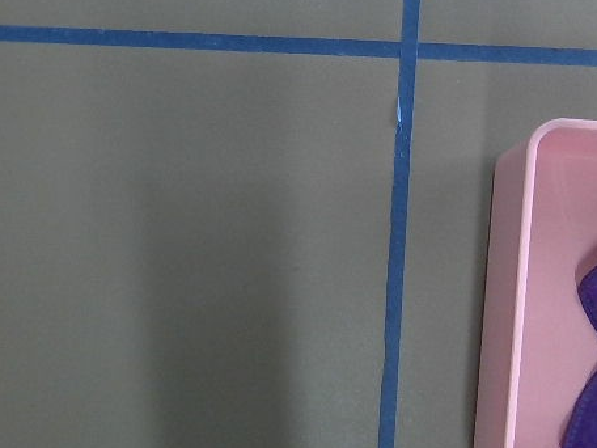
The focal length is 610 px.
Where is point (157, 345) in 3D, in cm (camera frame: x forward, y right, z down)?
(39.5, -8.9, 7.7)

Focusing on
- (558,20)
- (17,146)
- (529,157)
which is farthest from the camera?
(17,146)

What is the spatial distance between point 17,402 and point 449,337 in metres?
0.280

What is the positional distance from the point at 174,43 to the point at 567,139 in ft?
0.798

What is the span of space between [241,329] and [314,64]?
0.565 feet

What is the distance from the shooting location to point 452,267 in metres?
0.373

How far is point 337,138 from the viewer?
373 millimetres

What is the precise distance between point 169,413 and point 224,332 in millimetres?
64

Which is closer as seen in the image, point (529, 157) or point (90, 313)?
point (529, 157)

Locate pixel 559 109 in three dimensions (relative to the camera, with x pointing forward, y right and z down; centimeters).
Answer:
(35.8, 15.9, -7.0)

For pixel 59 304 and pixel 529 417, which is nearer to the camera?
pixel 529 417

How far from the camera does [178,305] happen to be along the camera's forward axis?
1.285 ft

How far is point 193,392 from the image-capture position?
1.299ft

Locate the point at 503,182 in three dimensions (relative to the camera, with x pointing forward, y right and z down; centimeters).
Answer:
(32.7, 11.3, -2.3)

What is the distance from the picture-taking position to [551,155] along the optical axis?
14.09 inches

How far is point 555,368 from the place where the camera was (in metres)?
0.370

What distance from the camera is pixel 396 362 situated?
382 mm

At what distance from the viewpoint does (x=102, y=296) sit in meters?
0.396

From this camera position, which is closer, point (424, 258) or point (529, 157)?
point (529, 157)

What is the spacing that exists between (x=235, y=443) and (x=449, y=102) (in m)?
0.253

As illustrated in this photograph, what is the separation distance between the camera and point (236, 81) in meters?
0.375

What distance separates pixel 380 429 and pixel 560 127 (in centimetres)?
22.2

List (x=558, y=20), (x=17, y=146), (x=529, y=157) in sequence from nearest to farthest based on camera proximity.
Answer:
(x=529, y=157)
(x=558, y=20)
(x=17, y=146)
